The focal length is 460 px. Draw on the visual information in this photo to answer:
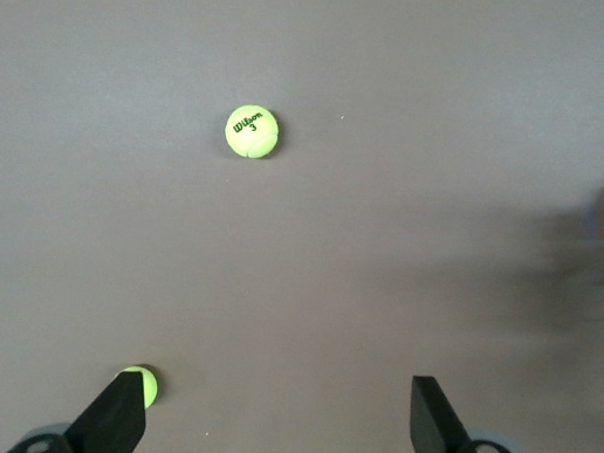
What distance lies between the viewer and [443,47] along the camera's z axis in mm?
604

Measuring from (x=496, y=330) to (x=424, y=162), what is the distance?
0.275m

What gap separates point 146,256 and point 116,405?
568 mm

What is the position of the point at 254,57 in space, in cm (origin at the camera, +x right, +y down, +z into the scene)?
(-6.4, -22.9, 61.7)

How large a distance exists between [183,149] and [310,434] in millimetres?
479

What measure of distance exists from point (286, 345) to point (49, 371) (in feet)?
1.234

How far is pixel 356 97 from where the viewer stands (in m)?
0.620

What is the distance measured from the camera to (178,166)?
0.646 meters

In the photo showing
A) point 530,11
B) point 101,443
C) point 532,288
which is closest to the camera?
point 101,443

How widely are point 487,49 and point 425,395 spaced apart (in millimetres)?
587

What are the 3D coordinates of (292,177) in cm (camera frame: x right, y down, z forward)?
(-1.4, -6.9, 64.2)

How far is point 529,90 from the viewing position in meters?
0.609

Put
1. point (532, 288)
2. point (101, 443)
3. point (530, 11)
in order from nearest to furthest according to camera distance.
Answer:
point (101, 443), point (530, 11), point (532, 288)

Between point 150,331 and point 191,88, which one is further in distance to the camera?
point 150,331

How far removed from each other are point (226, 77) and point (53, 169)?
28.4 cm

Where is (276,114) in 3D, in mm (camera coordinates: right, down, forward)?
(-35, -155, 628)

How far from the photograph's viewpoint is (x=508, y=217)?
2.099ft

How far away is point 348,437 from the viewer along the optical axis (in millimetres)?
709

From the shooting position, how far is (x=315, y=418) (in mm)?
706

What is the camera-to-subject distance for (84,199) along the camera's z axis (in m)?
0.659

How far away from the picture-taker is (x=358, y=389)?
2.277 ft

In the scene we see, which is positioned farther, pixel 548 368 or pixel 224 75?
pixel 548 368
